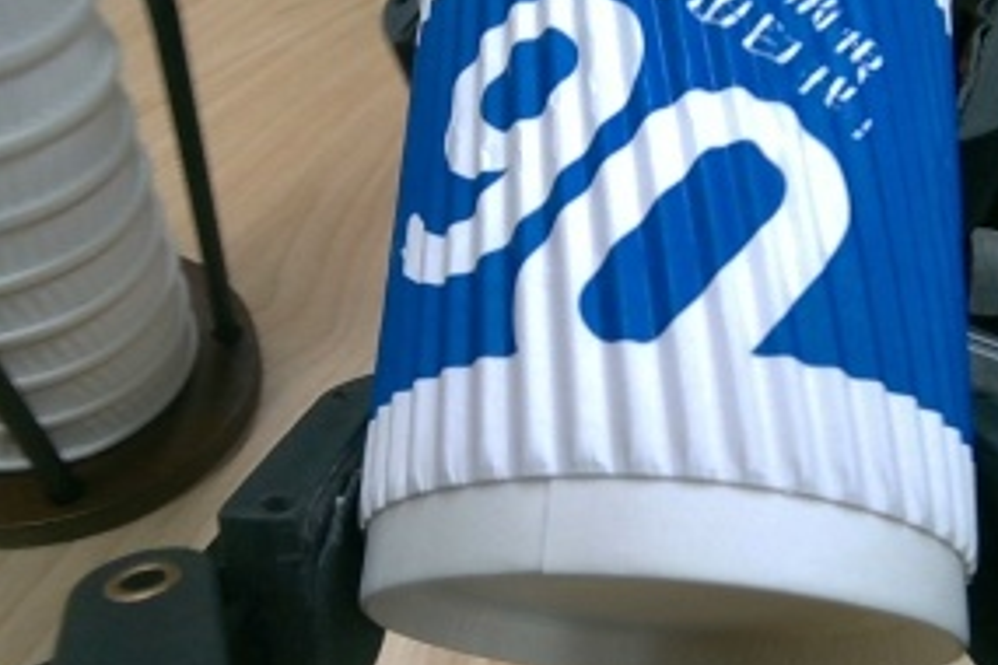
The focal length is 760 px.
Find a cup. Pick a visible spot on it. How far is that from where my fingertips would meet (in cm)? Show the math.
Where the fingertips would meet: at (636, 428), depth ≈ 11.4 cm
Cup: at (667, 498), depth ≈ 5.7 cm
Ahead = object depth − fingertip depth = 5.7 − 11.4 = -5.7 cm
Right of the fingertips ≈ -0.2 cm
Down from the fingertips ≈ 0.2 cm
Distance = √(ahead² + right² + down²) = √((-5.7)² + (-0.2)² + 0.2²) = 5.7 cm
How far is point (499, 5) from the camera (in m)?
0.07
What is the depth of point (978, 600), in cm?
8.2
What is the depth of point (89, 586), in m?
0.06
